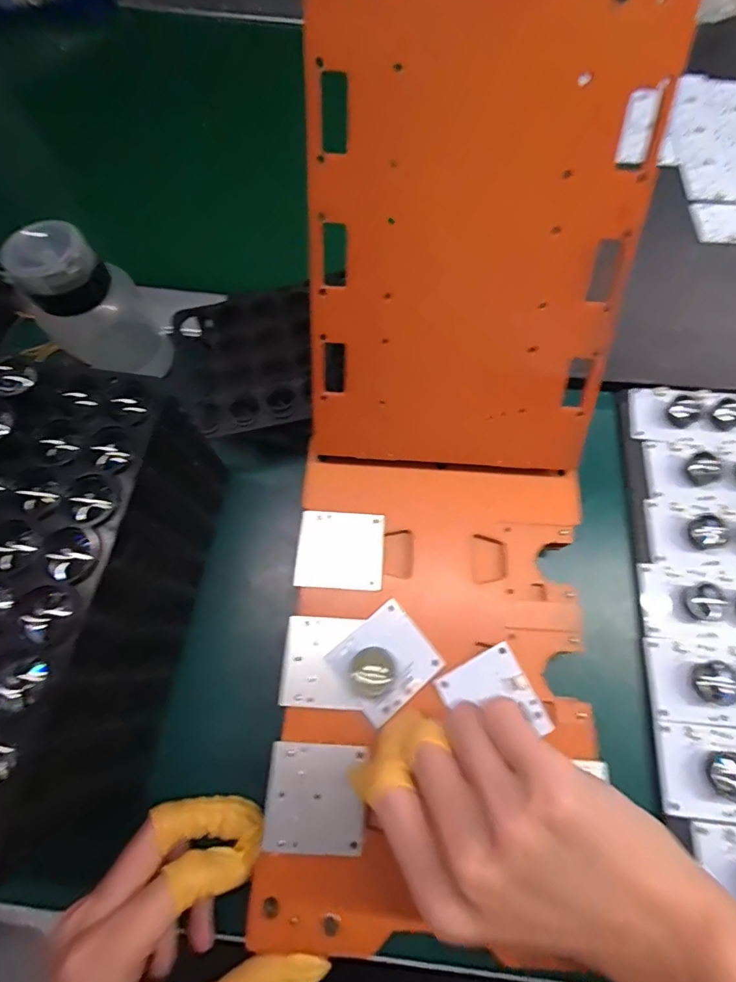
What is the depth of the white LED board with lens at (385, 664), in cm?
25.7
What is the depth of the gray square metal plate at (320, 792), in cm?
23.7
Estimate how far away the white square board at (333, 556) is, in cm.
28.6
